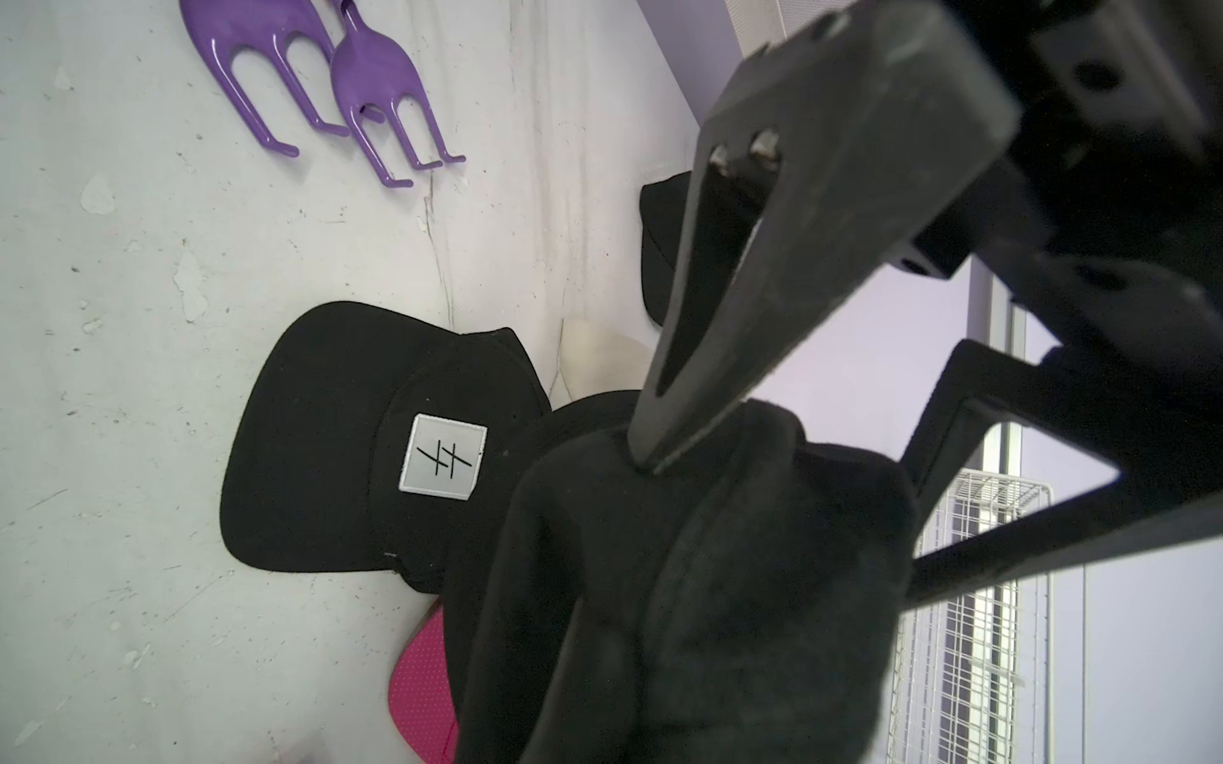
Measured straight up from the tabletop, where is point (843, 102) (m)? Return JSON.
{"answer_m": 0.309}
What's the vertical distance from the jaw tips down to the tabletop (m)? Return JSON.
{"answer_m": 0.267}
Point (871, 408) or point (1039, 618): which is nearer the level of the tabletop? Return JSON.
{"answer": "point (871, 408)"}
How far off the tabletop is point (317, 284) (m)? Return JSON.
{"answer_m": 0.000}
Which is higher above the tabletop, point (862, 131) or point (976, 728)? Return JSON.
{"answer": "point (976, 728)"}
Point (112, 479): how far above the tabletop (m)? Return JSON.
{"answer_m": 0.000}
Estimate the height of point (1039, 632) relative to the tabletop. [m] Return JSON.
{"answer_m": 0.419}
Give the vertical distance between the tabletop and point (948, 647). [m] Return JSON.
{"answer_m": 0.356}
